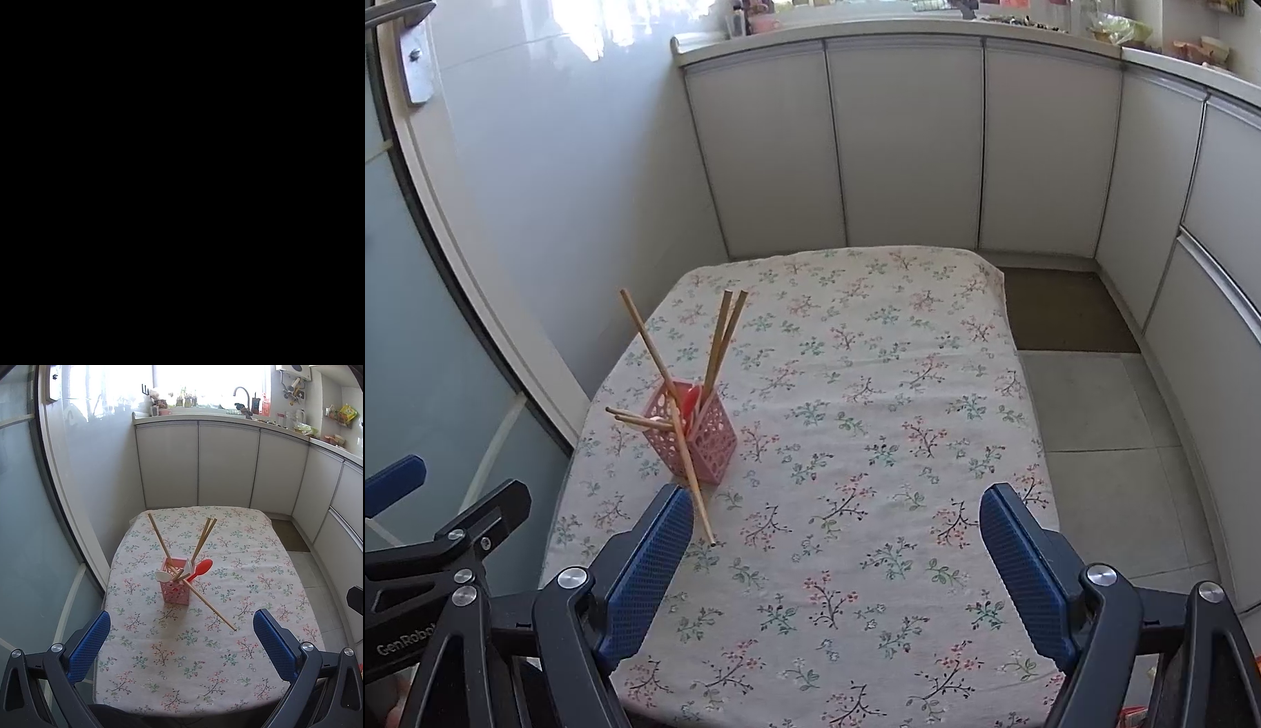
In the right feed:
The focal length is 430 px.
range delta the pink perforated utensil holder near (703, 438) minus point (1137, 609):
15.0 in
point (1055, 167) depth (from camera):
37.8 in
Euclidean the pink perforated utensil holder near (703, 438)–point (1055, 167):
45.0 in
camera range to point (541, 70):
19.5 in
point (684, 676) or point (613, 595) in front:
Point (613, 595)
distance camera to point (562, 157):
24.2 in
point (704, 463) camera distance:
17.7 in
